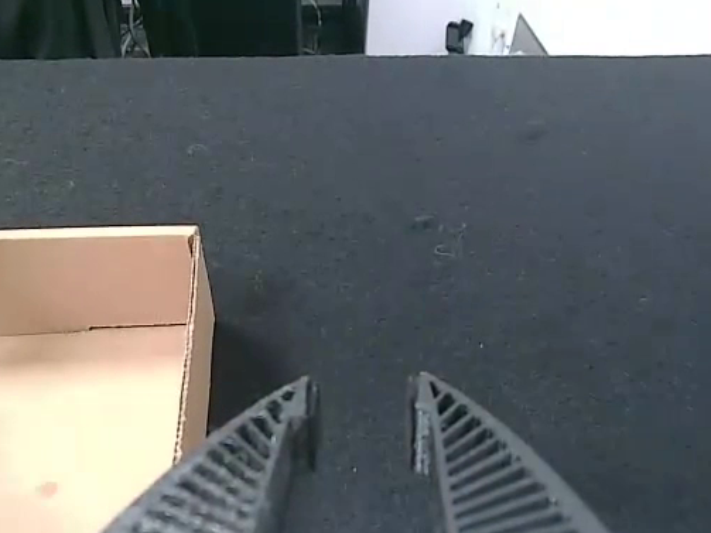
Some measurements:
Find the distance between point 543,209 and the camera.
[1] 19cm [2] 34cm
[2]

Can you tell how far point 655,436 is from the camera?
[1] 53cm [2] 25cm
[2]

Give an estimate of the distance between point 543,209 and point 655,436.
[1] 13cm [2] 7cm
[1]

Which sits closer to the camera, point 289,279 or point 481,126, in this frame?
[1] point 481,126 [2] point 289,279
[2]

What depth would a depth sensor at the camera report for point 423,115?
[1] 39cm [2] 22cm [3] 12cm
[1]

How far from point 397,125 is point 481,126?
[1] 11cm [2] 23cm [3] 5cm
[3]

